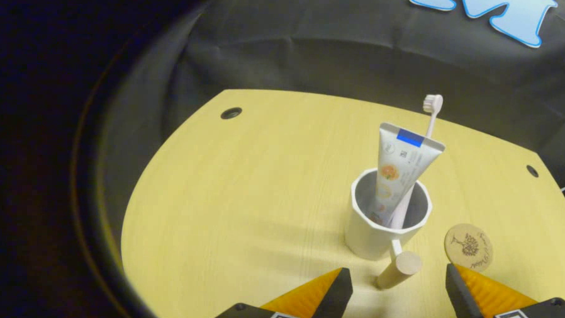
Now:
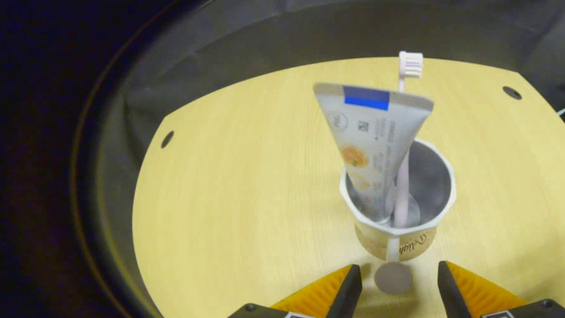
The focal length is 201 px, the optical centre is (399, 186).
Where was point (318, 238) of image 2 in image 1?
[419, 250]
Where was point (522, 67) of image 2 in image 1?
[541, 149]
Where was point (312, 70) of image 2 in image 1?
[396, 115]
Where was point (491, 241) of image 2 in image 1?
[521, 267]
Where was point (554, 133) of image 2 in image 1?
[556, 204]
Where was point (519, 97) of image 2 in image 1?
[536, 174]
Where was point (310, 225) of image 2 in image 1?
[413, 240]
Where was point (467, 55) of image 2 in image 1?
[506, 134]
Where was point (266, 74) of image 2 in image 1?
[351, 101]
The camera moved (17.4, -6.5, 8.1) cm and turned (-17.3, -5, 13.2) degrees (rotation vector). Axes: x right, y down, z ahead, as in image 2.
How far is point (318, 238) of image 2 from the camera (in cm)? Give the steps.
In image 1: (419, 250)
Lens distortion: too large to triangulate
Estimated depth ≈ 23.0 cm
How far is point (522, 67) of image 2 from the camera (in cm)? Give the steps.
In image 1: (541, 149)
Lens distortion: too large to triangulate
Estimated depth ≈ 44.1 cm
